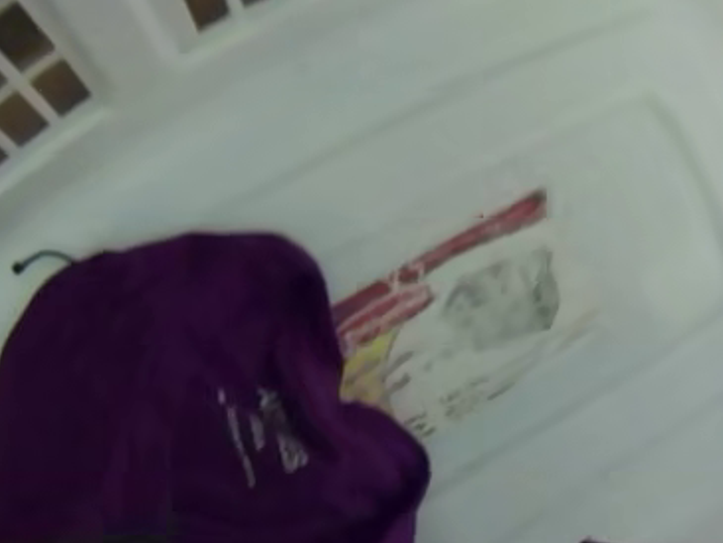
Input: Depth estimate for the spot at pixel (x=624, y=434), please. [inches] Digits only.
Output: 11.2
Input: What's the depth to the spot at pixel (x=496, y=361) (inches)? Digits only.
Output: 11.3
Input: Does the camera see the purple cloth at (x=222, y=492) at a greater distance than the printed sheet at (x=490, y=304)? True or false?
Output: False.
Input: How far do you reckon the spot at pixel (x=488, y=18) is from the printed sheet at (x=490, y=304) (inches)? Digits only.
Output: 5.2
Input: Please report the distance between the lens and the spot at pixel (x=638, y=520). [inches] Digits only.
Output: 10.9
